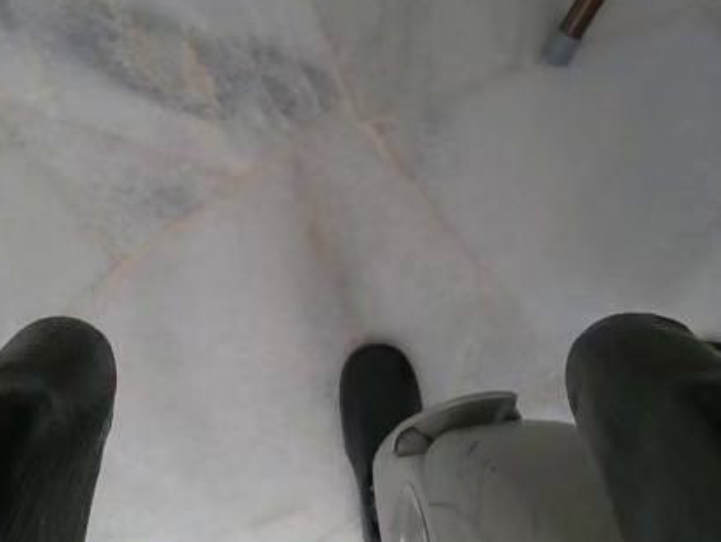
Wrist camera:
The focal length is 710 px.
Where along the depth axis is the pale marble floor near column 168, row 159, counting from the camera? A rough figure will do. Use a full sentence. Looking through the camera, the pale marble floor near column 168, row 159 is about 610 mm away.
I need to know if the spot at column 599, row 35 is closer than 300 mm to the camera. Answer yes or no. No
How far is the spot at column 108, row 190 from where the picture was taken? A rough figure will do. Use a full sentence. The picture puts the spot at column 108, row 190 at a depth of 607 mm.
camera to the spot at column 568, row 56 distance pls
A rough figure will do. Use a full sentence. The camera's distance to the spot at column 568, row 56 comes out to 620 mm.
Tell me how far into the scene the spot at column 122, row 236 sits, measured from the camera. A rough figure will do. Use a full sentence. The estimated depth of the spot at column 122, row 236 from the camera is 606 mm.
Length of the straight line joining the spot at column 122, row 236 and the pale marble floor near column 168, row 159? A rough figure will do. Use a full sentence. The estimated distance from the pale marble floor near column 168, row 159 to the spot at column 122, row 236 is 77 mm.
Depth of the spot at column 591, row 229 from the viewer? A rough figure will do. Use a full sentence. The depth of the spot at column 591, row 229 is 628 mm.
What distance is the spot at column 431, row 344 from the camera at? A rough figure will do. Use a full sentence. The camera sees the spot at column 431, row 344 at a depth of 615 mm.
